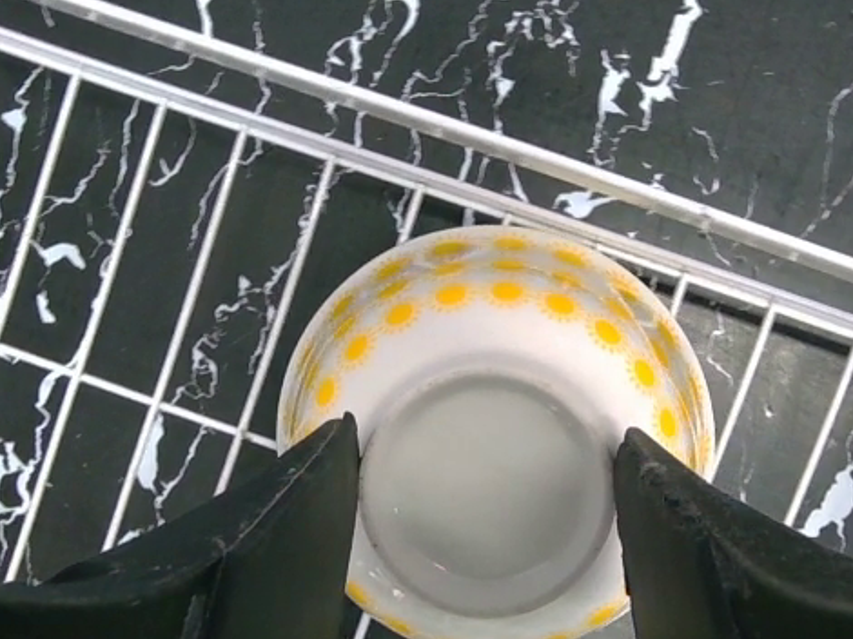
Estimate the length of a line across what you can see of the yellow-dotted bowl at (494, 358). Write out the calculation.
True size ≈ 9.6 cm
Edges: (413, 242), (593, 627)
Size in the image = √((593 − 413)² + (627 − 242)²) = 425 px
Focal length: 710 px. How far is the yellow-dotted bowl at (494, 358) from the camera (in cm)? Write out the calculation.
Distance from the camera = focal length × true size / size in the image = 710 × 9.6 / 425 = 16.0 cm
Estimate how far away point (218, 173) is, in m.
0.247
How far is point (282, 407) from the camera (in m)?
0.169
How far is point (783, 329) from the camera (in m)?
0.243
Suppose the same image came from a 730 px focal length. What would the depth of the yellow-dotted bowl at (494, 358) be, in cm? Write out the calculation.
Distance from the camera = focal length × true size / size in the image = 730 × 9.6 / 425 = 16.5 cm
